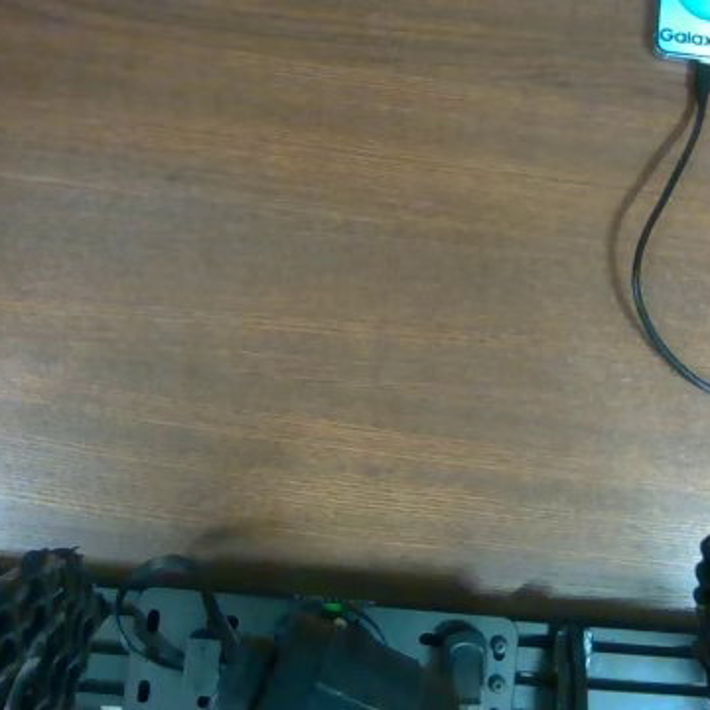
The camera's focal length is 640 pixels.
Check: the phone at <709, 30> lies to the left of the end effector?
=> no
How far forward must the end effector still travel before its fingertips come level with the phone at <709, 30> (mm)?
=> 381
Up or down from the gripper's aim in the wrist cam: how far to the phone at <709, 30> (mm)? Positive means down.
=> -81
